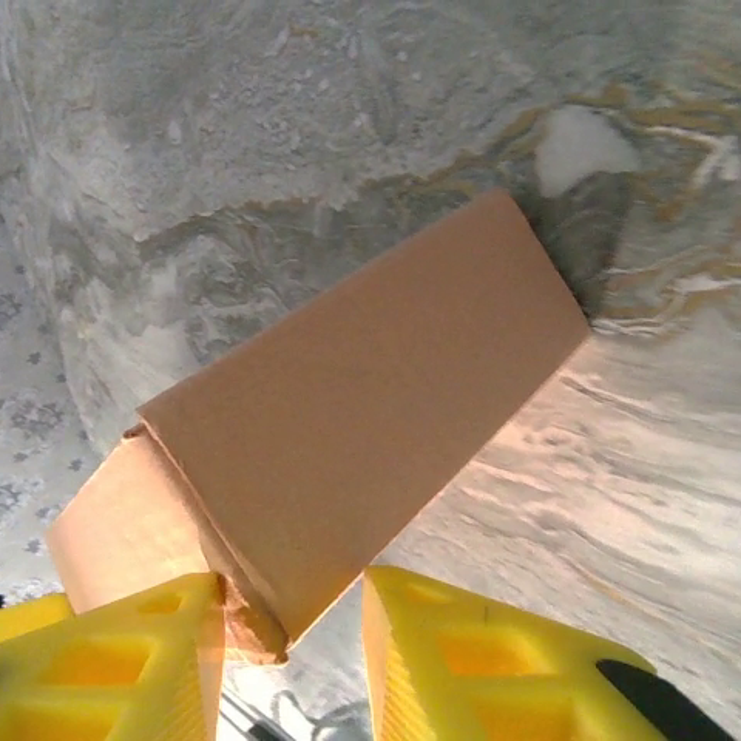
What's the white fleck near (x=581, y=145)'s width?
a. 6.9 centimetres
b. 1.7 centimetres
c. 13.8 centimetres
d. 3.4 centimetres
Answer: b
